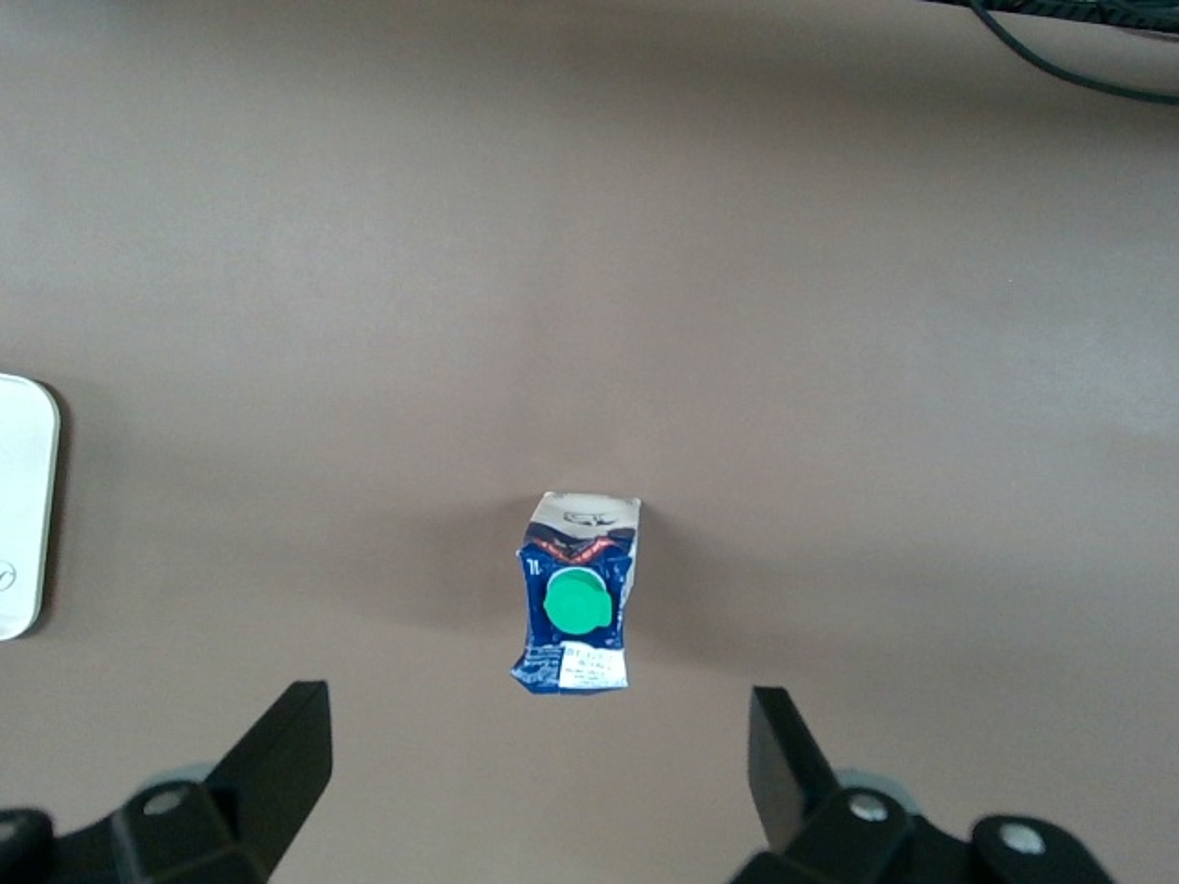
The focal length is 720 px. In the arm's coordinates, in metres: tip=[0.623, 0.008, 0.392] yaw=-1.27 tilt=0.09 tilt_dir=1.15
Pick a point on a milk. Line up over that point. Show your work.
Milk: pixel (577, 619)
Spot straight below the gripper: (608, 491)
Offset right in the picture ≈ -0.010 m
Offset up in the picture ≈ -0.044 m
Picture right, in the arm's axes = (cos(yaw), sin(yaw)) = (cos(-1.27), sin(-1.27)) = (0.296, -0.955)
Picture up, in the arm's axes = (-sin(yaw), cos(yaw)) = (0.955, 0.296)
Move = offset right × picture right + offset up × picture up = -0.010 × (0.296, -0.955) + (-0.044) × (0.955, 0.296) = (-0.045, -0.003) m
New position = tip + move = (0.623, 0.008) + (-0.045, -0.003) = (0.578, 0.005) m
Length of the move = √((-0.045)² + (-0.003)²) = 0.045 m
Lined up to begin with (within 0.02 m)? 0.045 ≥ 0.02, so no
